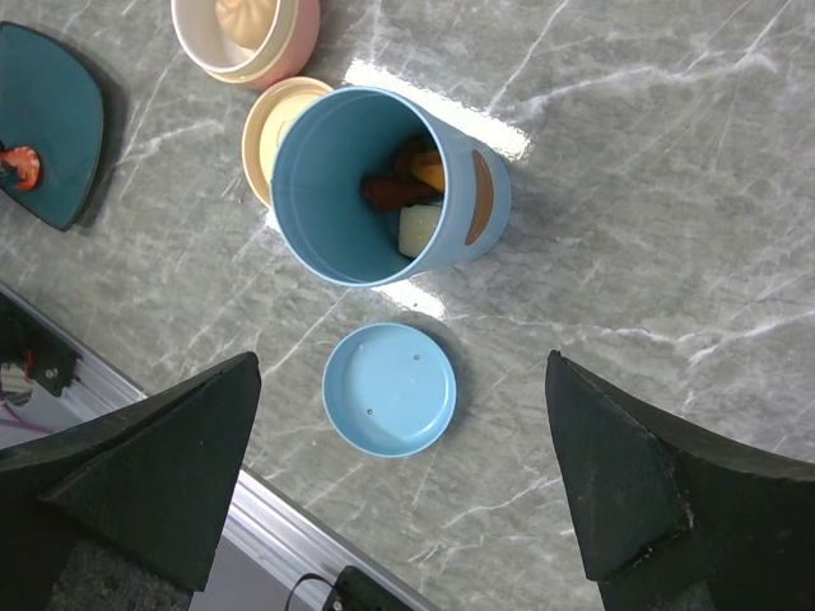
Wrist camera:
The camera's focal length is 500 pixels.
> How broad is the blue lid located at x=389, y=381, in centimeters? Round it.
11 centimeters
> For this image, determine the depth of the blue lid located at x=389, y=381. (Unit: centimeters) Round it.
43 centimeters
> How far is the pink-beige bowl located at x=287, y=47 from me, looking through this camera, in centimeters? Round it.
39 centimeters
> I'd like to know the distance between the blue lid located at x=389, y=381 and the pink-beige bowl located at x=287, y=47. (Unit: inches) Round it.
11 inches
